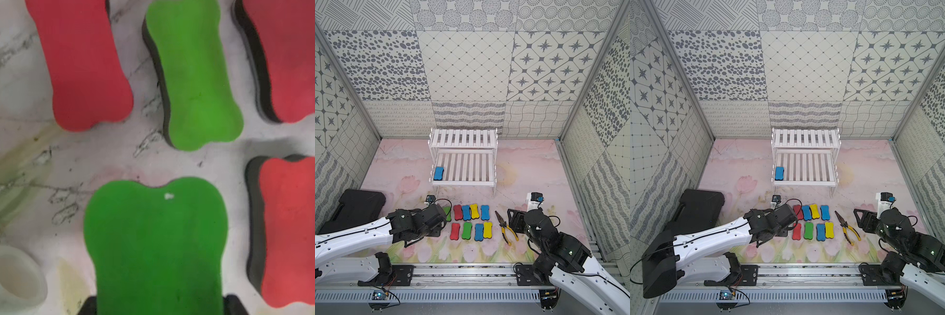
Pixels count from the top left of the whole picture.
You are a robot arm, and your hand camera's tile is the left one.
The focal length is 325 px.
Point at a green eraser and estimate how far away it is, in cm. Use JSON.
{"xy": [156, 250], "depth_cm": 8.3}
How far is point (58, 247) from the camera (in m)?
0.172
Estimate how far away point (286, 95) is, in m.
0.163
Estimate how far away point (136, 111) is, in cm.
17.4
